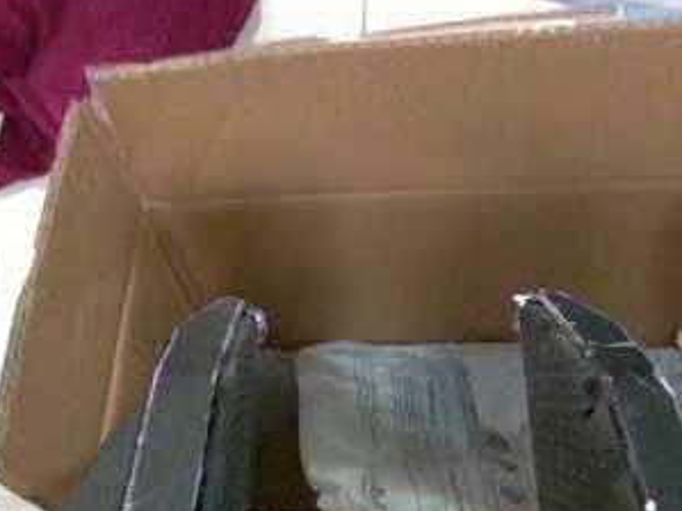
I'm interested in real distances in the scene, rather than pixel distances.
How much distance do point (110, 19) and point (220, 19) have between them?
0.124 metres

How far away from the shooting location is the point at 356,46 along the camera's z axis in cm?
38.1

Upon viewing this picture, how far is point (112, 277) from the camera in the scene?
423mm

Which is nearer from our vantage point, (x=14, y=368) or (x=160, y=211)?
(x=14, y=368)

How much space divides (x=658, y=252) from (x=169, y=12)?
54.5 centimetres

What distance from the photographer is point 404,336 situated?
587 mm

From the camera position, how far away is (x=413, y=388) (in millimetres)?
575

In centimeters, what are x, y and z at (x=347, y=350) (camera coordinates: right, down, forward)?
(0.4, 5.9, 58.9)

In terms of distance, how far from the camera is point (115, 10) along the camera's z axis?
2.742 ft

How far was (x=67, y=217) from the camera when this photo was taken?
378mm

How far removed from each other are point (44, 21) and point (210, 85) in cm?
49.9

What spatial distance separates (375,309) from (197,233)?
5.01 inches

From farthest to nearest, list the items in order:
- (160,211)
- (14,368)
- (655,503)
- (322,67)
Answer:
(160,211) → (322,67) → (14,368) → (655,503)

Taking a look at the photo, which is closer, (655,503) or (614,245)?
(655,503)

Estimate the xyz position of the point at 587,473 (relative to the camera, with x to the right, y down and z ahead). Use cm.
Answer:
(2.2, 2.0, 8.5)

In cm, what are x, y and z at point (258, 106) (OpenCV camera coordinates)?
(-3.6, -6.6, 40.7)

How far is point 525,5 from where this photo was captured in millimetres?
947

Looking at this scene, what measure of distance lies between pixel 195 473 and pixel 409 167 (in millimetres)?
366

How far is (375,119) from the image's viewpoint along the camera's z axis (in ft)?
1.345

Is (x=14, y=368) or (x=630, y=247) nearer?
(x=14, y=368)

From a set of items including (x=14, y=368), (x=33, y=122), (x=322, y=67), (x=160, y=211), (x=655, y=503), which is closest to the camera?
(x=655, y=503)

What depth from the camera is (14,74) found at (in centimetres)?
86.1

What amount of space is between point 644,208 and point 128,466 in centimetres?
41.3
